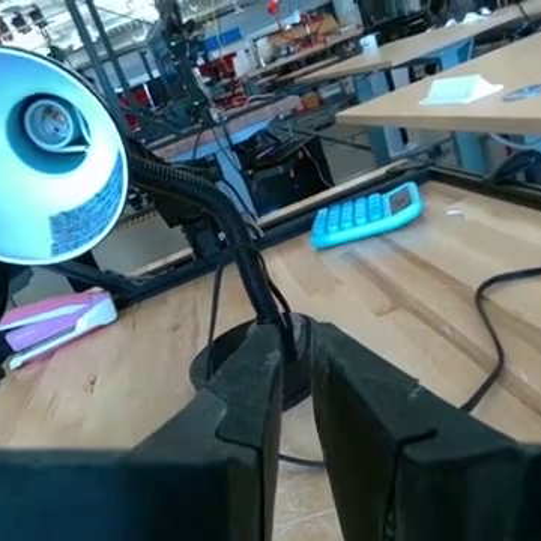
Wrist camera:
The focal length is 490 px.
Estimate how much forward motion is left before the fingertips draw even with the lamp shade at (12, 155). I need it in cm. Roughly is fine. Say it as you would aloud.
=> twenty-six centimetres
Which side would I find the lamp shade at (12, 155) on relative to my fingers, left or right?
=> left
